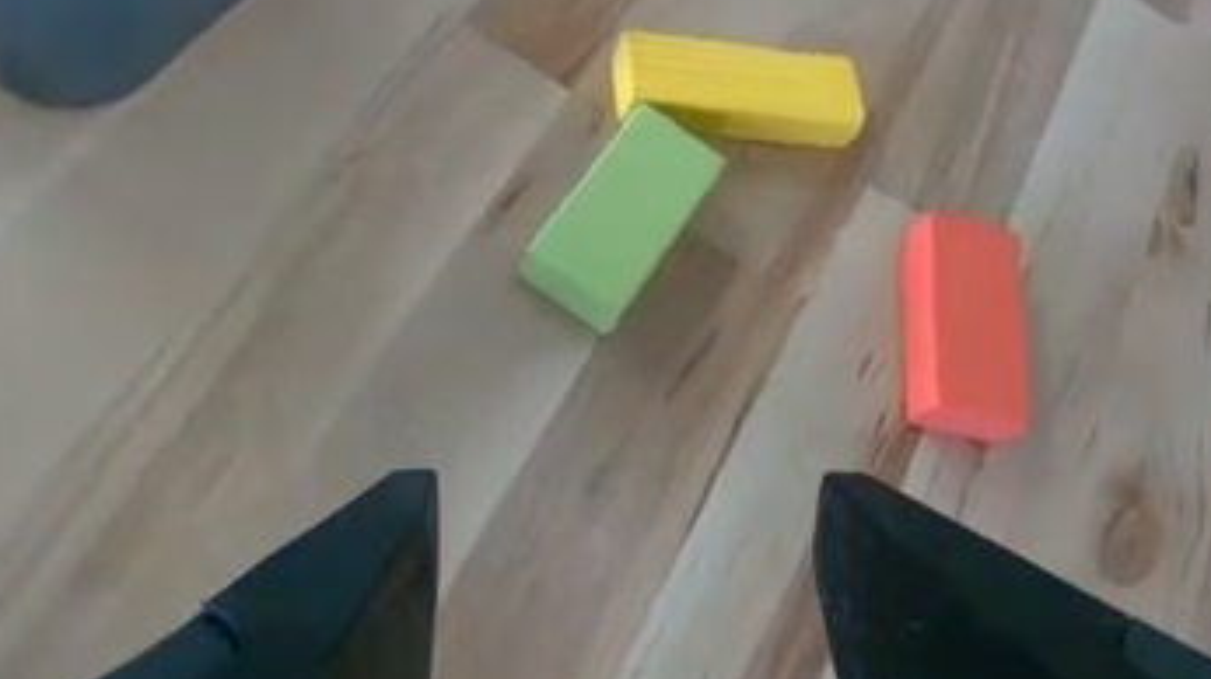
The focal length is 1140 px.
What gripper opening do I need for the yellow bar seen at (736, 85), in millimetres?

28

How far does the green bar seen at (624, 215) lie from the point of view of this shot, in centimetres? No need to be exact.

30

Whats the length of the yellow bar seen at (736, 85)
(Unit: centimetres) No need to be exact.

8

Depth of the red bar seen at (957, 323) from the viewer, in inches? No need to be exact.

12

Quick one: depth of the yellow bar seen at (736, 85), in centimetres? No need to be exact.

32

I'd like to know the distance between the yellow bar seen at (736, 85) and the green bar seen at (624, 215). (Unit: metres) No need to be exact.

0.06

